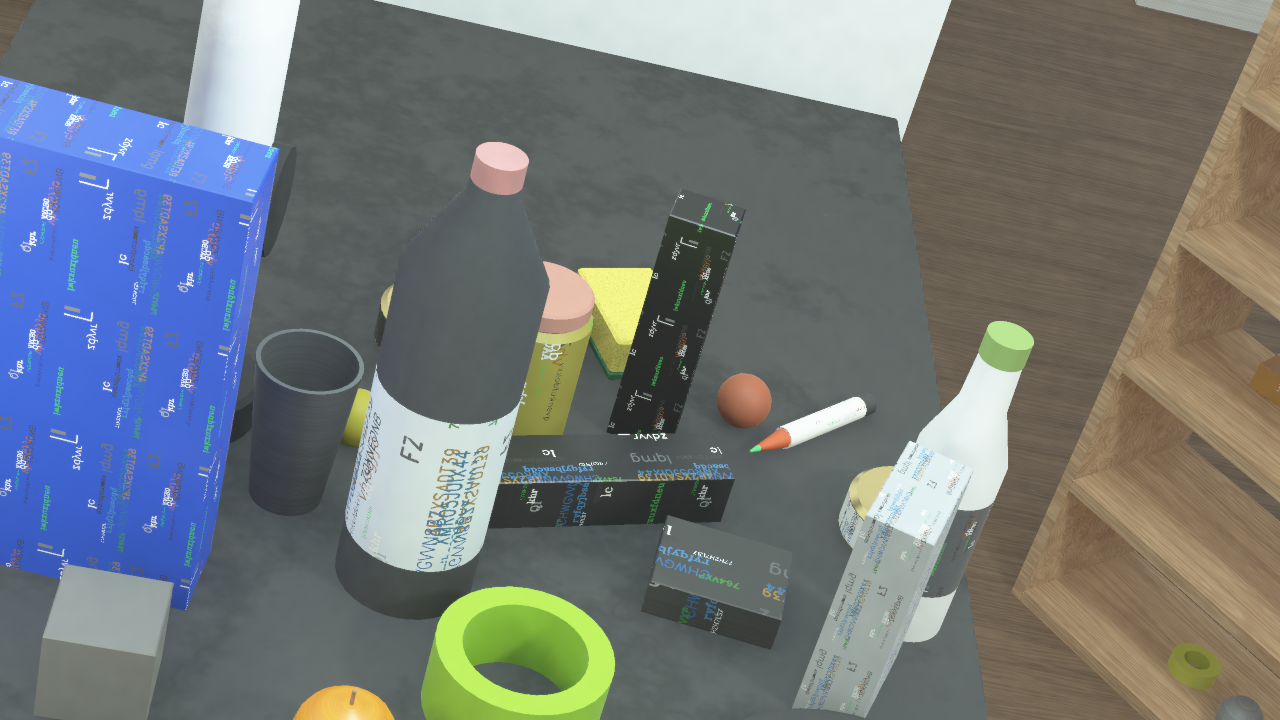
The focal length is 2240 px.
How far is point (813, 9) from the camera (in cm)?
203.1
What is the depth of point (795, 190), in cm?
193.6
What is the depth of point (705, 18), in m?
2.038
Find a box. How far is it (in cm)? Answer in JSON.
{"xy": [883, 582], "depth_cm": 132.7}
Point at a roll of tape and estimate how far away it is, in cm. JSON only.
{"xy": [524, 642], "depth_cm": 136.2}
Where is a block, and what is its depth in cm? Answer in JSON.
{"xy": [102, 646], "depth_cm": 121.7}
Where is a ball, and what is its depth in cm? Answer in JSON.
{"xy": [744, 400], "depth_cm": 160.4}
